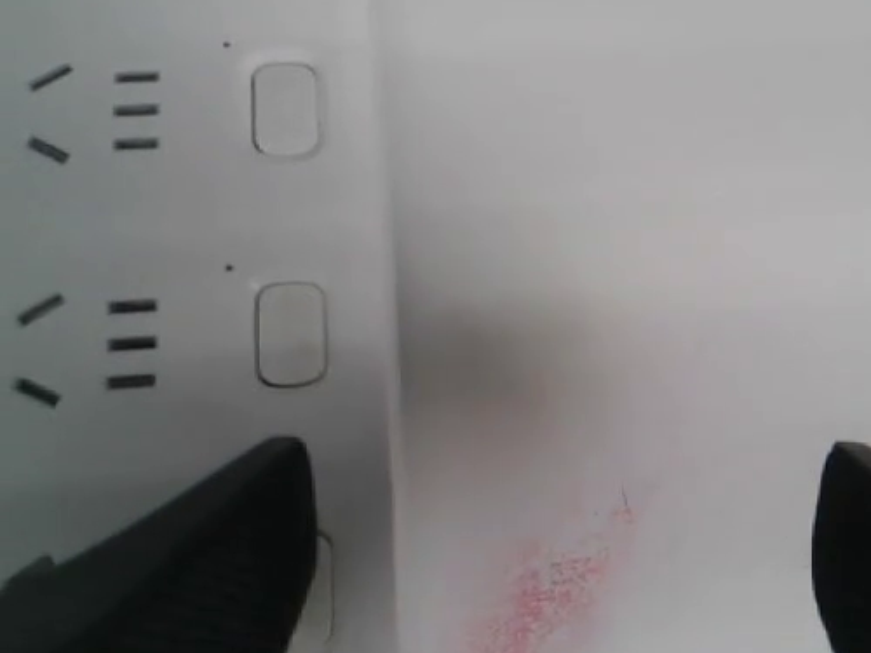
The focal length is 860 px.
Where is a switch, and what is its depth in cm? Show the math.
Location: (291, 333)
Opposite edges: (291, 282), (291, 387)
Apparent size = 387 - 282 = 105 px
Actual size ~ 1.8 cm
Distance = focal length * actual size / apparent size = 860 * 1.8 / 105 = 14.7 cm
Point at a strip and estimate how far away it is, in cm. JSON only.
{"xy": [47, 305], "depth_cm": 14.4}
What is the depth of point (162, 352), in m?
0.145
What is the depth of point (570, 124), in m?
0.191
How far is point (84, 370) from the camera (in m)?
0.143
